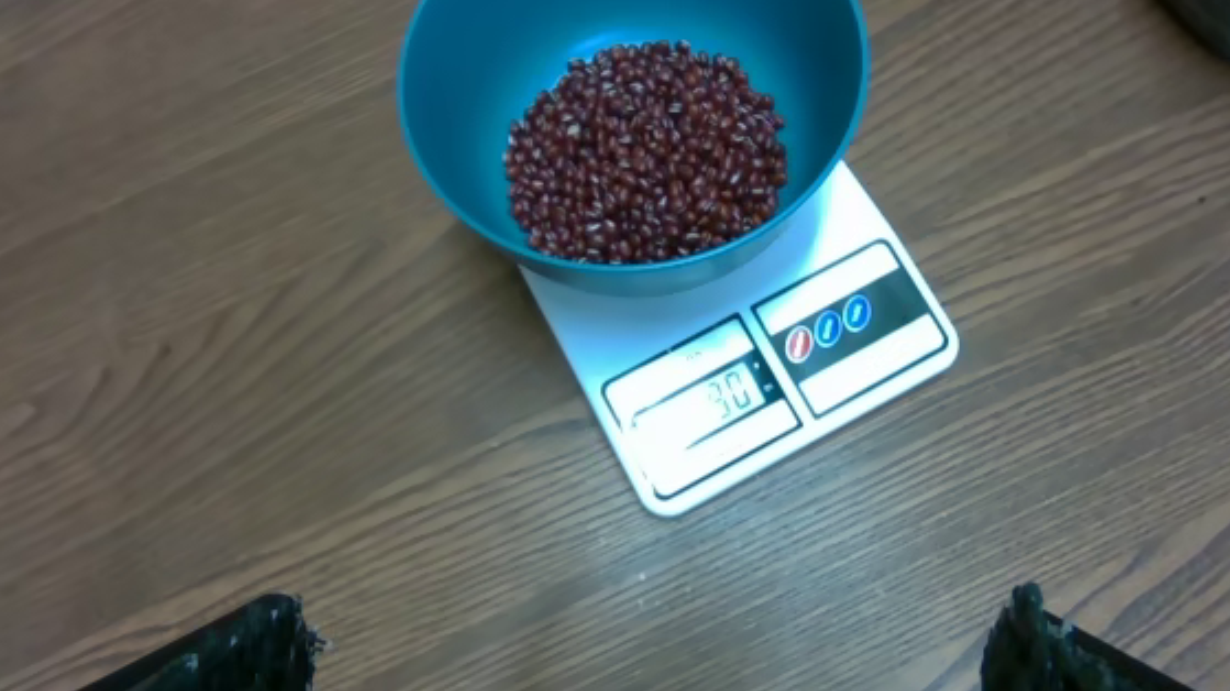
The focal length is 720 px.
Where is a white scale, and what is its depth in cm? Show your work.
Pixel: (755, 373)
Opposite edges: (590, 399), (899, 240)
Apparent size = sqrt((899 - 590)^2 + (399 - 240)^2) = 348 px
True size ≈ 15.1 cm
Depth = focal length * true size / apparent size = 720 * 15.1 / 348 = 31.2 cm
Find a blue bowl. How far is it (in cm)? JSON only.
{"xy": [637, 119], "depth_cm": 30.5}
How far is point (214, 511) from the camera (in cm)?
32.1
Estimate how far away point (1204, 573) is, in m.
0.28
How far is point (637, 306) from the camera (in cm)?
31.1
